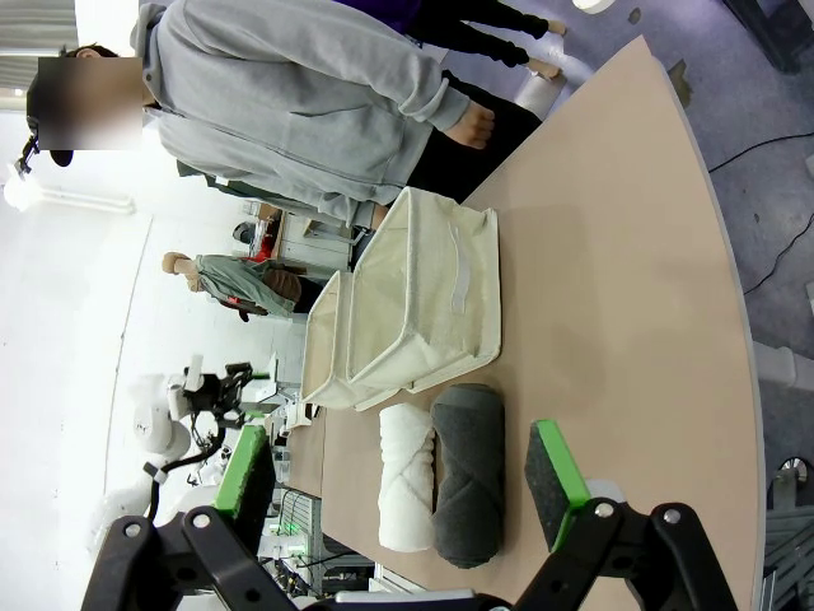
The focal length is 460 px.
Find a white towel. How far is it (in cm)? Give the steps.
Location: (408, 477)
Endpoints: (382, 477), (433, 478)
Apparent size = √((433 - 382)² + (478 - 477)²) = 51 px
Real size ≈ 7.3 cm
Depth = focal length · real size / apparent size = 460 · 7.3 / 51 = 65.8 cm
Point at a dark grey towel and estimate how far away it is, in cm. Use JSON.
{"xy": [467, 413], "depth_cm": 50.9}
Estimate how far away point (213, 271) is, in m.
2.500
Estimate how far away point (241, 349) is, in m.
5.636
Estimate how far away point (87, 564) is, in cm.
340.2
